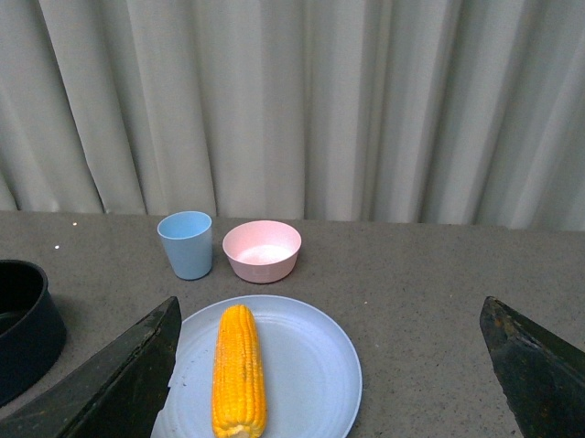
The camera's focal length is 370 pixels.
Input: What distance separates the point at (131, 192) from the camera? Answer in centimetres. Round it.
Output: ~71 cm
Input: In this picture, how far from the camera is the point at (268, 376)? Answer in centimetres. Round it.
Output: ~40 cm
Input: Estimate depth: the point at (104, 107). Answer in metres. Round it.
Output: ~0.61 m
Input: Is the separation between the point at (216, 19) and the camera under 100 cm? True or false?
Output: true
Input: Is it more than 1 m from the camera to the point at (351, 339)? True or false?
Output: false
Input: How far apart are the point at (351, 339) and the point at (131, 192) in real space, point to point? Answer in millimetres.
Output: ~507 mm
